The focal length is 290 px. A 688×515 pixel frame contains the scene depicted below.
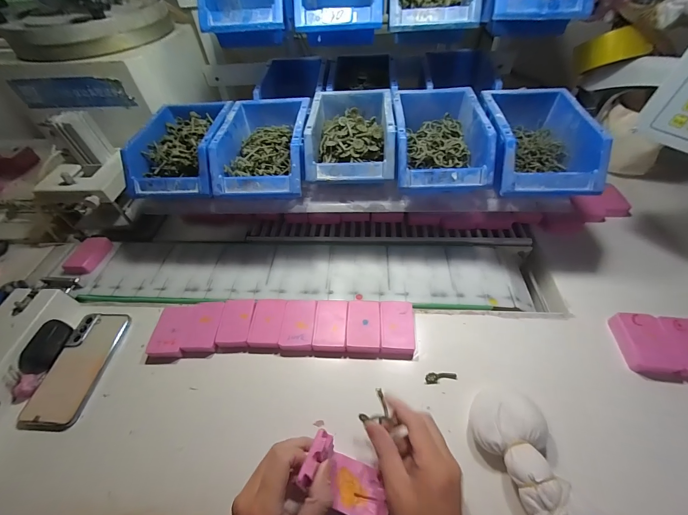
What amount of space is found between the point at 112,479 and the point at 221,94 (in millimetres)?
673

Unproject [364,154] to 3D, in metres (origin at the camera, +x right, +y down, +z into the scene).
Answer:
(0.030, -0.150, 0.428)

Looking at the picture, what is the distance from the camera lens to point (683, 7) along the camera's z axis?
41.5 cm

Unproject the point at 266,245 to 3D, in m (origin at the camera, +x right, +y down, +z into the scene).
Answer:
(-0.134, -0.021, 0.513)

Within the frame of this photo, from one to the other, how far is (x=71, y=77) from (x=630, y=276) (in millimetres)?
900

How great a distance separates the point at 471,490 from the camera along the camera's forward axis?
0.299 meters

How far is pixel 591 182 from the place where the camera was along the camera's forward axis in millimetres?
365

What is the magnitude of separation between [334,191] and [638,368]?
44.3 centimetres

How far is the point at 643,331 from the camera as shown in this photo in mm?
364

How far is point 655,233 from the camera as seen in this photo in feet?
1.639

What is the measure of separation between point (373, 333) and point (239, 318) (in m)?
0.188

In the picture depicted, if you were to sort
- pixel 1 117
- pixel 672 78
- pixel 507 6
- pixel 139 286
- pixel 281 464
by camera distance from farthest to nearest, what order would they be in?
pixel 1 117 → pixel 139 286 → pixel 507 6 → pixel 672 78 → pixel 281 464

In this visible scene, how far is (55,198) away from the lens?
520mm

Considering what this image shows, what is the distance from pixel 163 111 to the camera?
0.456m

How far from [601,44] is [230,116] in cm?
60.2

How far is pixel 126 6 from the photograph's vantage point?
0.503 m

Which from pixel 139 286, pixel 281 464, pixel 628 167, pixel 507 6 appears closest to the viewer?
pixel 281 464

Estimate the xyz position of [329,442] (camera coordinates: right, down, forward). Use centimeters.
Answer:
(-1.3, 17.3, 27.6)

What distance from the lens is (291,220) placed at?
0.547 meters

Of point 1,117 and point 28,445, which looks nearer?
point 28,445

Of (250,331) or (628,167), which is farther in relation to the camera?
(628,167)

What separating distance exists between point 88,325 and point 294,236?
0.330 metres

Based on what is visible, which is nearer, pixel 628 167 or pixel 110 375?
pixel 110 375
